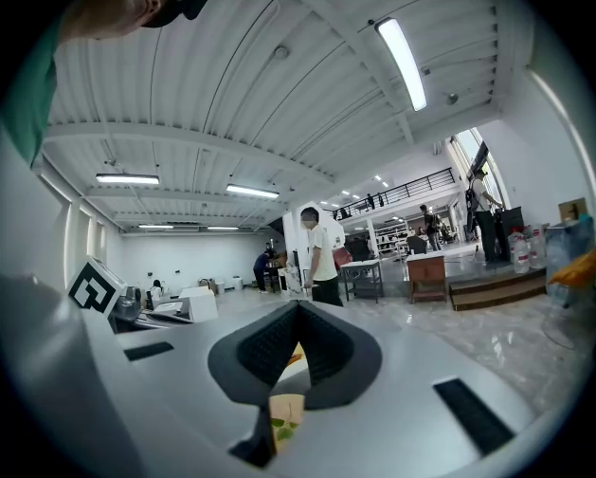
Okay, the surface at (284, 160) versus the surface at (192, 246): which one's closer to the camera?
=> The surface at (284, 160).
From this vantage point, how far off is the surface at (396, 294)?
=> ~255cm.
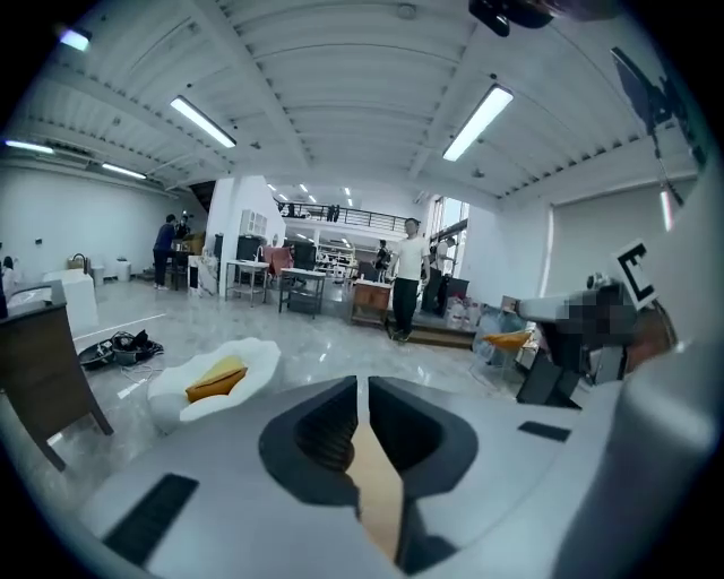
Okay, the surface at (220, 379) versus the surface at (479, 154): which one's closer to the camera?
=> The surface at (220, 379).
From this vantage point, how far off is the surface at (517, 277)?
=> ~245cm.
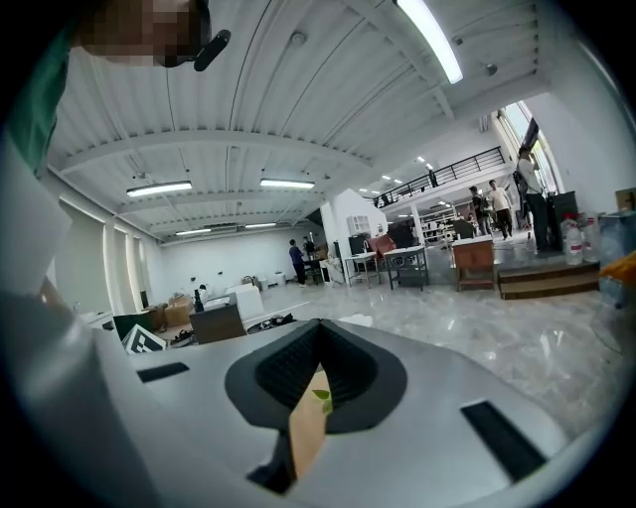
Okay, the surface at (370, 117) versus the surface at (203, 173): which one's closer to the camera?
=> The surface at (370, 117).
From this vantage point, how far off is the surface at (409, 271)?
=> ~304cm.
